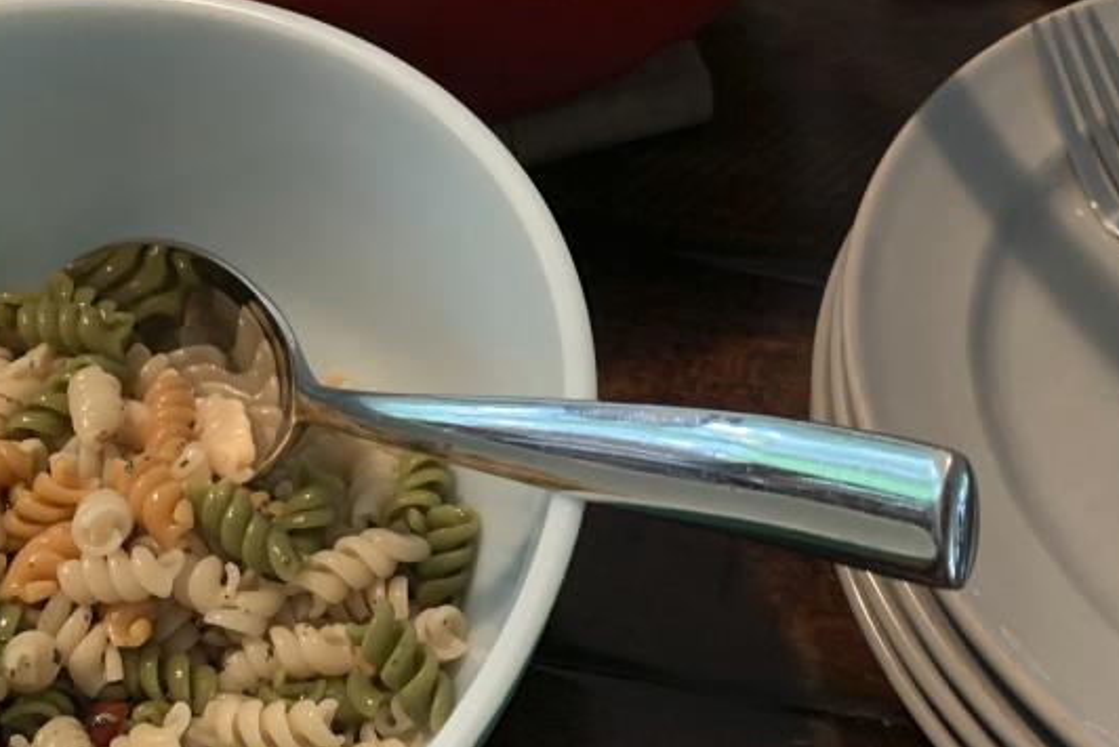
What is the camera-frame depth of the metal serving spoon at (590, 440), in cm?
27.1
